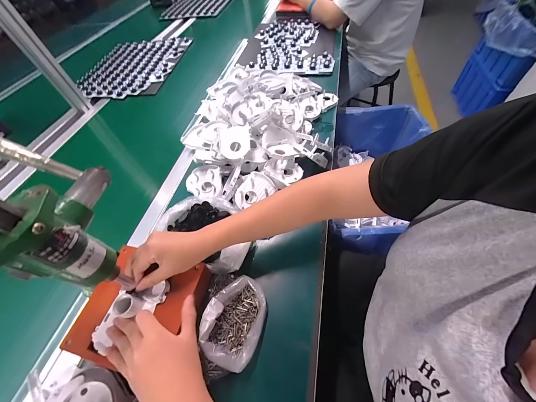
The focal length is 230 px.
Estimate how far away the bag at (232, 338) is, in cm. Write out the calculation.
Edge pixels: (250, 277), (215, 364)
True size ≈ 14.1 cm
Apparent size = √((250 − 215)² + (364 − 277)²) = 94 px
Distance from the camera = focal length × true size / apparent size = 230 × 14.1 / 94 = 34.5 cm
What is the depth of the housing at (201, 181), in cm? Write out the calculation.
Edge pixels: (185, 181), (222, 181)
True size ≈ 8.2 cm
Apparent size = 222 − 185 = 37 px
Distance from the camera = focal length × true size / apparent size = 230 × 8.2 / 37 = 51.0 cm
